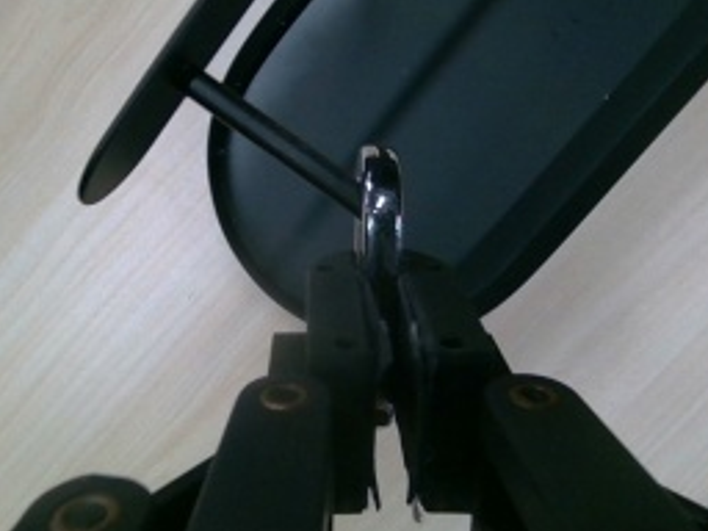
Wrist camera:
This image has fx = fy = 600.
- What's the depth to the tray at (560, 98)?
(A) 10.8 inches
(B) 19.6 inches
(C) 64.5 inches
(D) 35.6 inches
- (A) 10.8 inches
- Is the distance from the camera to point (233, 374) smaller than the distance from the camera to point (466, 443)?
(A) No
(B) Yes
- (A) No
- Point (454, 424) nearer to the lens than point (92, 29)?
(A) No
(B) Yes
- (B) Yes
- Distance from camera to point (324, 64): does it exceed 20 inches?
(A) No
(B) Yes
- (A) No
